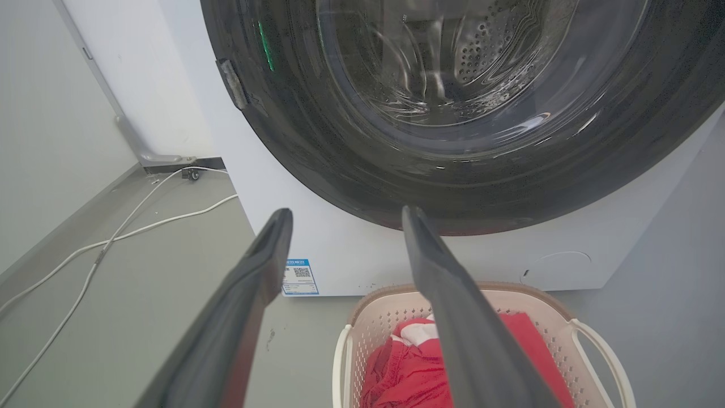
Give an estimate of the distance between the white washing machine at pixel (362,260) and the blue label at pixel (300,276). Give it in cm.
12 centimetres
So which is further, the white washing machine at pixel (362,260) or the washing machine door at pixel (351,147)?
The white washing machine
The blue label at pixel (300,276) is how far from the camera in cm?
51 centimetres
